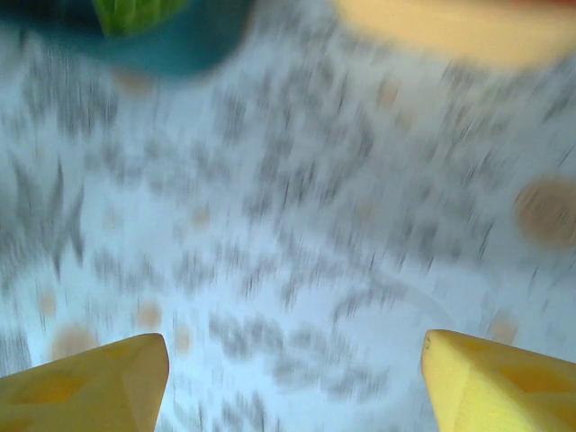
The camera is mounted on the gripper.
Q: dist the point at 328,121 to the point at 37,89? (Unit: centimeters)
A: 20.7 cm
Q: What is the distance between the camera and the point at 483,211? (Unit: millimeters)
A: 184 mm
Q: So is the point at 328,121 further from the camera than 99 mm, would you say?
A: yes
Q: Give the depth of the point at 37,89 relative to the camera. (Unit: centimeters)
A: 24.3 cm
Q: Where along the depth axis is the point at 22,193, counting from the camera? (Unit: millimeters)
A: 240 mm
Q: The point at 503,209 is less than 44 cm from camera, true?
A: yes
